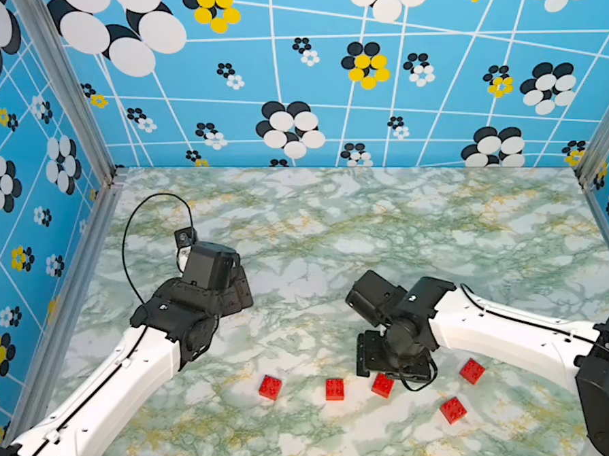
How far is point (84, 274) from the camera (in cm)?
106.9
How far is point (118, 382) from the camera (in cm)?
50.2
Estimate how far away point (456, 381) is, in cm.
89.9
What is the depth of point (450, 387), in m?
0.891
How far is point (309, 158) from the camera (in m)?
1.248
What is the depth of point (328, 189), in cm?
119.9
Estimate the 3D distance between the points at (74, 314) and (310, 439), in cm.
53.3
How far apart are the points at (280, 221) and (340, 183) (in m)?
0.184
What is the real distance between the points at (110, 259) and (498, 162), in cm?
94.6
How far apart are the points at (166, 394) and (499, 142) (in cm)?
92.3
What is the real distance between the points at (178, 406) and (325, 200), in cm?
54.4
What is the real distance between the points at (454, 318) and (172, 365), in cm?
32.8
